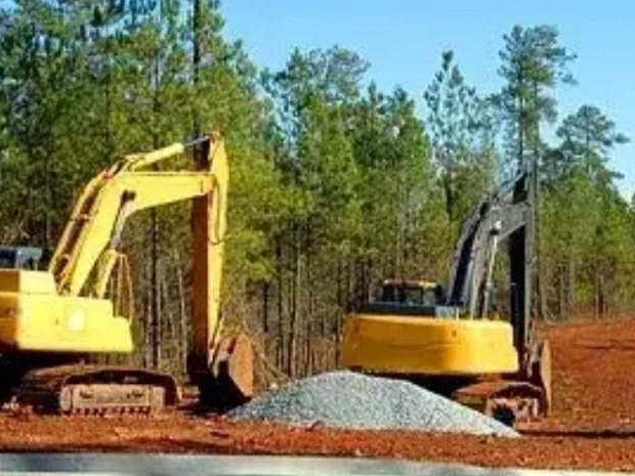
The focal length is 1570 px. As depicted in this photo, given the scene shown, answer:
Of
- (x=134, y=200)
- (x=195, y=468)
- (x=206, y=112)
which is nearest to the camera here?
(x=195, y=468)

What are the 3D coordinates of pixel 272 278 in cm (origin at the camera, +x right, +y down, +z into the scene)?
(-132, 122, 4686)

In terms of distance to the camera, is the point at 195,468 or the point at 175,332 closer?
the point at 195,468

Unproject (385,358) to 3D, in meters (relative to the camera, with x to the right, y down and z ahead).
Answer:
(1.10, 1.96, 25.45)

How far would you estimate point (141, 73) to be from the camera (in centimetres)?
3815

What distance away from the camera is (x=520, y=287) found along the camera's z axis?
1104 inches

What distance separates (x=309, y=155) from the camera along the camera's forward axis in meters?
51.2

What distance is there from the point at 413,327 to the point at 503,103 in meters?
45.4

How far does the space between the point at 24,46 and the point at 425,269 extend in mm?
17927

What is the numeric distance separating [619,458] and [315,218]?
99.5ft

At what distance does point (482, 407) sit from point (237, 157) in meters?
15.2

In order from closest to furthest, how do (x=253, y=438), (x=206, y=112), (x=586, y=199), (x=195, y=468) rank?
(x=195, y=468) → (x=253, y=438) → (x=206, y=112) → (x=586, y=199)

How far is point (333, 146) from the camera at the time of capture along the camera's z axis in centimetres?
5112

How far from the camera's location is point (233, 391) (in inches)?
1020

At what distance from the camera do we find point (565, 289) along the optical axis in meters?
76.1

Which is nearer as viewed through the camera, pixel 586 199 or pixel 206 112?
pixel 206 112

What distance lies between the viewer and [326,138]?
5119 centimetres

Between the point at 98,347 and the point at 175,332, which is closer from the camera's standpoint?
the point at 98,347

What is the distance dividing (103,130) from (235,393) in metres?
14.5

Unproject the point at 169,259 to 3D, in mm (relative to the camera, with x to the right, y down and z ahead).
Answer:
(-3792, 551, 40516)

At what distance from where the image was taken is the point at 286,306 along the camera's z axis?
56811 millimetres

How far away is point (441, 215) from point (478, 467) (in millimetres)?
37968

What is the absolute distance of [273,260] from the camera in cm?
4842
